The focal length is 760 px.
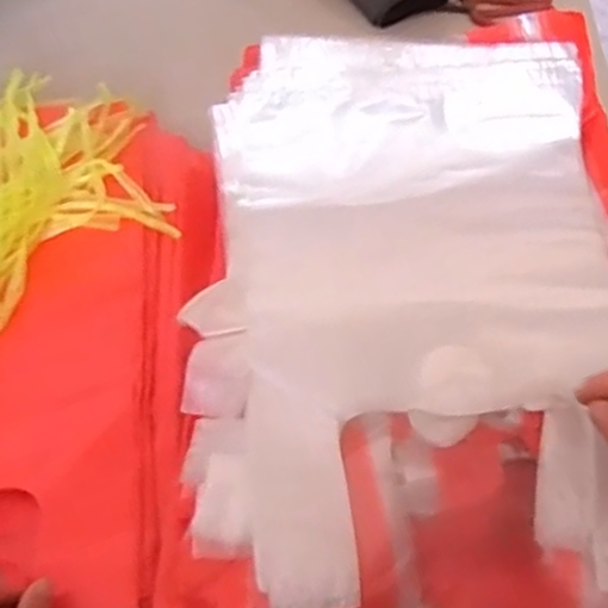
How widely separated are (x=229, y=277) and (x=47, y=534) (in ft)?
0.726

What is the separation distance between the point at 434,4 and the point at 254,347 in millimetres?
632

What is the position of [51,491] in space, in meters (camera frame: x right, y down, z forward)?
(-0.180, 0.137, 0.577)

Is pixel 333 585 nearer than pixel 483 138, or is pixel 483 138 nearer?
pixel 333 585

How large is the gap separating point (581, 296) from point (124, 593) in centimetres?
39.2

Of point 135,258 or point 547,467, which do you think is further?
point 135,258

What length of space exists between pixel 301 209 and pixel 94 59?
49.4 cm

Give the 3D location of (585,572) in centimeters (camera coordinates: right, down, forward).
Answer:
(18.4, 17.6, 46.9)

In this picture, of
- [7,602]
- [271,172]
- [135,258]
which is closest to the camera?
[7,602]

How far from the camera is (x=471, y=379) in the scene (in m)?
0.498

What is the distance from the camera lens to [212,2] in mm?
1019

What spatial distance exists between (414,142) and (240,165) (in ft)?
0.466

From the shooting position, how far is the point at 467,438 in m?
0.503

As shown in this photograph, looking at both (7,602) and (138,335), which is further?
(138,335)

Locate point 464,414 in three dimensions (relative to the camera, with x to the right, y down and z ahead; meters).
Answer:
(0.105, 0.072, 0.483)

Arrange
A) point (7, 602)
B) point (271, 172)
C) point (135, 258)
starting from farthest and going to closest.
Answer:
1. point (135, 258)
2. point (271, 172)
3. point (7, 602)

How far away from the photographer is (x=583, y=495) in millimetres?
481

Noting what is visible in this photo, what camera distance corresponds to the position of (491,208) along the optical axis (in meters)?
0.619

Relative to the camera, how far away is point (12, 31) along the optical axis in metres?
0.973

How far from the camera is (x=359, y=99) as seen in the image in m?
0.599

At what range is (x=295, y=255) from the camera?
1.928 feet

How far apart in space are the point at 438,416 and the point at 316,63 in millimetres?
297

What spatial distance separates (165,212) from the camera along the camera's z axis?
73.3cm
